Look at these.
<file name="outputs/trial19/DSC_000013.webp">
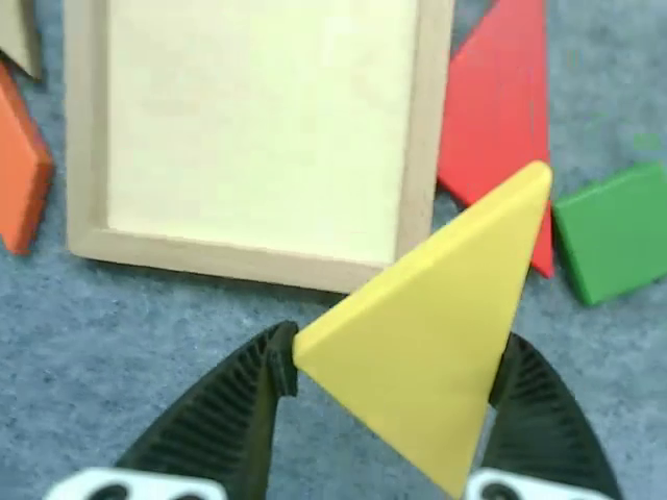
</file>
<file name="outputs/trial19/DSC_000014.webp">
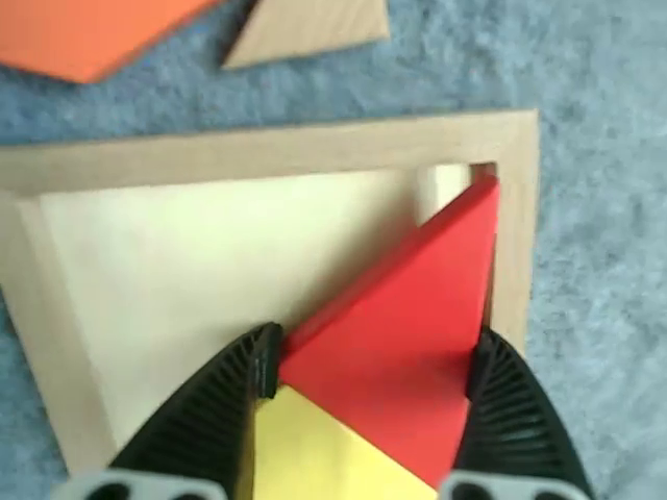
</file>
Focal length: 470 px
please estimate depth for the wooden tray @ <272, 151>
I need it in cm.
Roughly 9.8 cm.
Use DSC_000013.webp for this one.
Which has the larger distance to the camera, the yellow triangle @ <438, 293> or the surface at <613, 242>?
The surface at <613, 242>.
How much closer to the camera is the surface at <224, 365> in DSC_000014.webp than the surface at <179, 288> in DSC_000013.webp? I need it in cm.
6.7 cm.
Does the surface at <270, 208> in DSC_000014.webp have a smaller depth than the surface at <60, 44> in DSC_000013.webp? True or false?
True.
